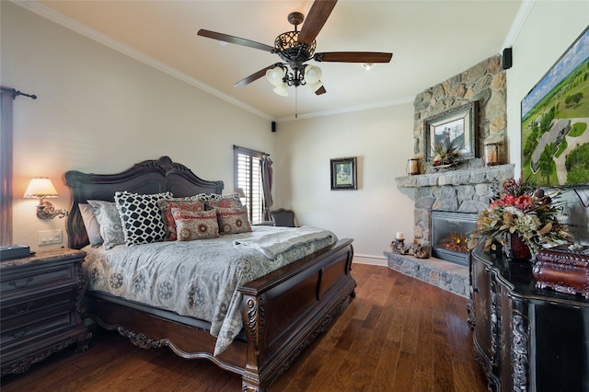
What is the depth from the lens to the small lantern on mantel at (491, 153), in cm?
309.4
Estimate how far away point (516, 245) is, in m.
1.608
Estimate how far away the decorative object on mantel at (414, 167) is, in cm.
423.0
